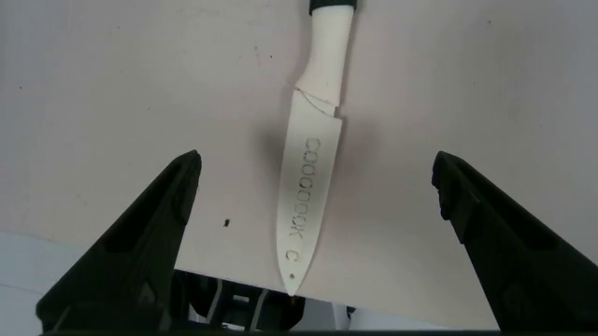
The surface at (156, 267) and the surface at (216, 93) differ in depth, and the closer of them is the surface at (156, 267).
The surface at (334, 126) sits 0.158 m from the camera.
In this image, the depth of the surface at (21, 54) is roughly 0.177 m.
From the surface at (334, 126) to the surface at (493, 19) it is 0.092 m.
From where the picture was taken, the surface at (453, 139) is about 0.157 m away.
